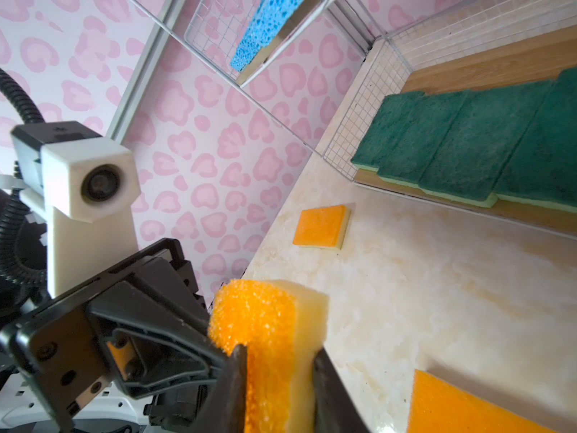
Input: Could you check which is nearer to the camera, the surface at (499, 384) or the surface at (226, 204)?
Output: surface at (499, 384)
Input: Give me the depth of the surface at (273, 188). (Unit: mm) Leave out the unit.
Output: 692
Input: How far is the surface at (404, 354) from me, looking through this camera in mm? Leave out the unit.
Output: 262
